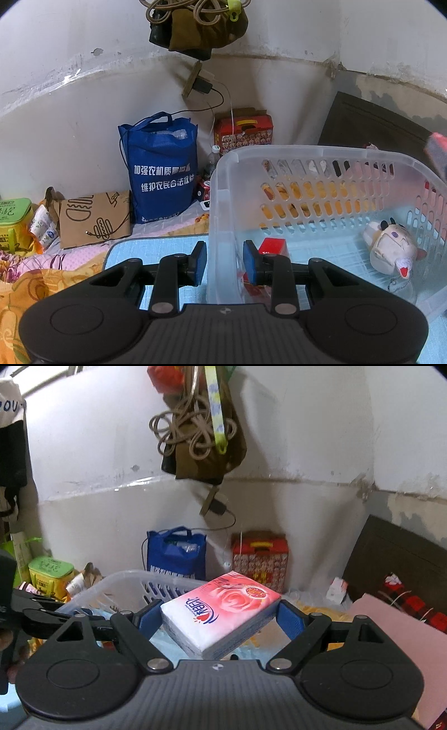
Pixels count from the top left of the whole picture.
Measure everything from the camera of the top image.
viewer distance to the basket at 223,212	13.1 centimetres
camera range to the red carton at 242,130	81.3 centimetres
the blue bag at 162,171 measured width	24.0 centimetres
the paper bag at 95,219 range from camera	66.3 centimetres
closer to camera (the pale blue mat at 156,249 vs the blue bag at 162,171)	the pale blue mat
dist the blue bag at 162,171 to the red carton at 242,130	37.7 centimetres
